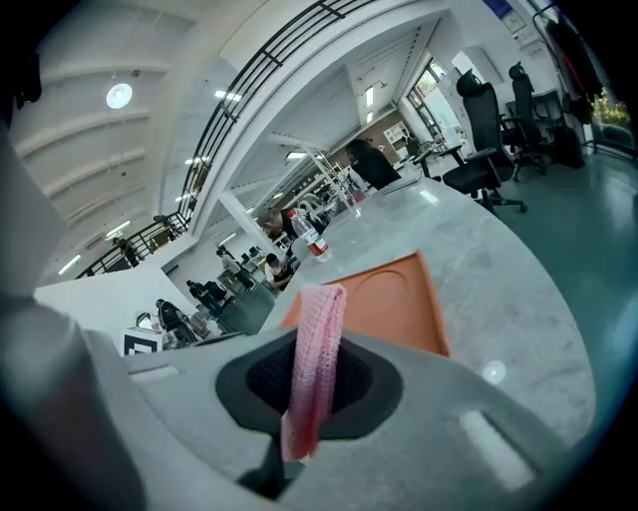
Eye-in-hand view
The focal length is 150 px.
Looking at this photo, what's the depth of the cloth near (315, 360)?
6.5 centimetres
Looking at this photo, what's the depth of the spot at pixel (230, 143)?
213.6 centimetres
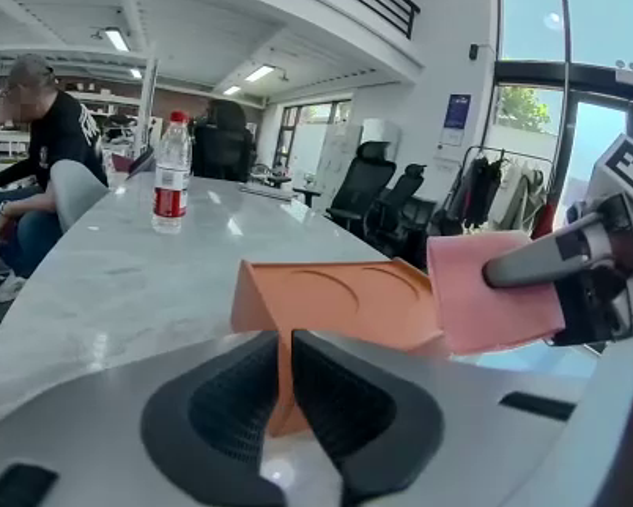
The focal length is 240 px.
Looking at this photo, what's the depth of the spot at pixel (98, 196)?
59.0 centimetres
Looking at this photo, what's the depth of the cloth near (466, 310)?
18.0 centimetres
